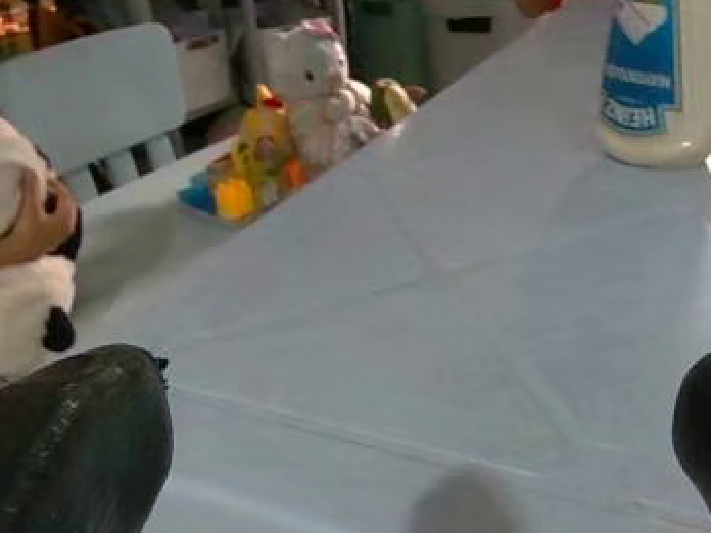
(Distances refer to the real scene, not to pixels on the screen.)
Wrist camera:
So how far is the point at (338, 178) from the point at (383, 413)? Use a full sentence.
The estimated distance from the point at (383, 413) to the point at (338, 178) is 204 mm.

Need depth of the point at (221, 433) from the camera. Use a full sentence.
The estimated depth of the point at (221, 433) from the camera is 227 mm.

What's the camera depth reading for the point at (505, 264)? Use a full sentence.
Measured from the camera, the point at (505, 264) is 310 mm away.

How far away from the viewer does the point at (591, 517) sit? Use a full sentence.
By my estimate, the point at (591, 517) is 187 mm from the camera.

